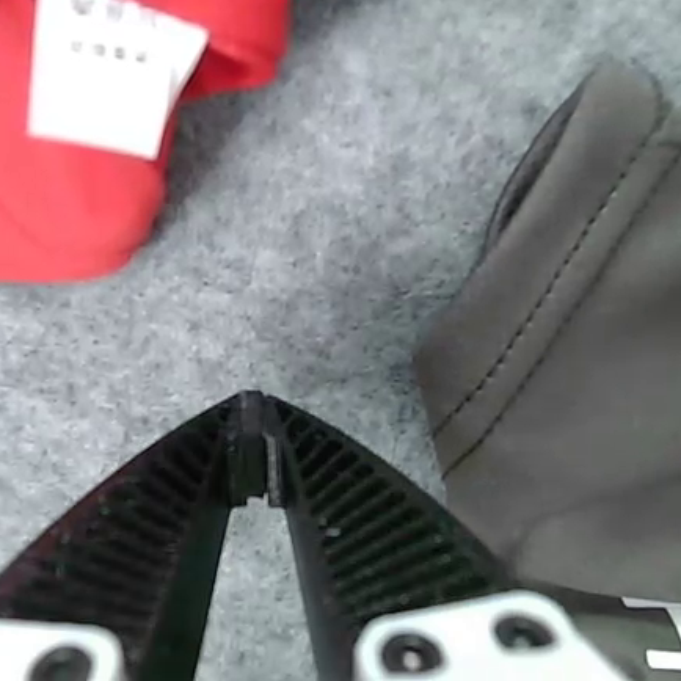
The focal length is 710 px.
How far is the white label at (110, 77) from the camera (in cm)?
7.1
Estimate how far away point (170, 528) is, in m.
0.093
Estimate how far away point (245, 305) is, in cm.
12.9
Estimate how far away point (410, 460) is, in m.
0.143
